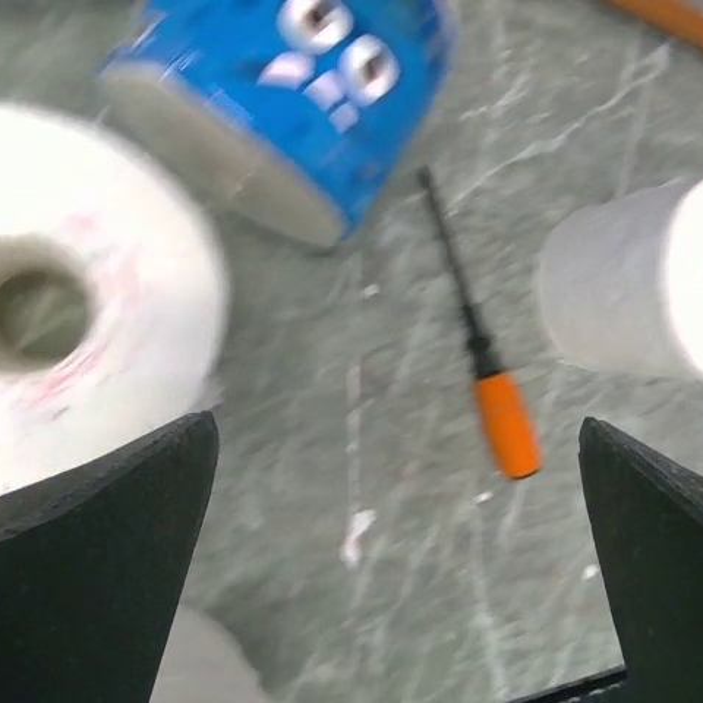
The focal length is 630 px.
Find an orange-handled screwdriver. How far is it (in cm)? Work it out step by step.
Position in the image: (498, 399)
Endpoints: (421, 168), (524, 477)
Size in pixels = sqrt((524 - 421)^2 + (477 - 168)^2) = 326 px
Real size: about 18.7 cm
Depth = focal length * real size / size in pixels = 630 * 18.7 / 326 = 36.1 cm
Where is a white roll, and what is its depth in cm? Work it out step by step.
Position in the image: (667, 274)
Endpoints: (647, 191), (692, 377)
Size in pixels = sqrt((692 - 647)^2 + (377 - 191)^2) = 191 px
Real size: about 10.2 cm
Depth = focal length * real size / size in pixels = 630 * 10.2 / 191 = 33.6 cm
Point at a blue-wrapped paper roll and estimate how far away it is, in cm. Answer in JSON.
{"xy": [274, 91], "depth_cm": 21.1}
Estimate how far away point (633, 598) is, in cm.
11.3
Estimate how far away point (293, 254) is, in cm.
32.4
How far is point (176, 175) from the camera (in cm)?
29.7
